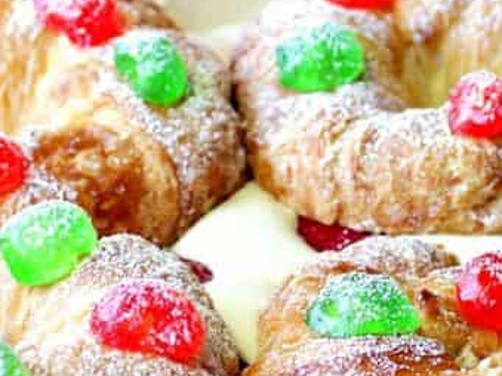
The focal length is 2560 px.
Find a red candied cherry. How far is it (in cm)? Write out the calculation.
Pixel: (150, 321)
Endpoints: (95, 308), (203, 335)
Apparent span = sqrt((203 - 95)^2 + (335 - 308)^2) = 111 px
Actual span: about 2.3 cm
Distance from the camera = focal length * actual span / apparent span = 2560 * 2.3 / 111 = 53.0 cm
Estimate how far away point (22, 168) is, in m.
0.580
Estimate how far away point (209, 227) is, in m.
0.601
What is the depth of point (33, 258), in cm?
54.3
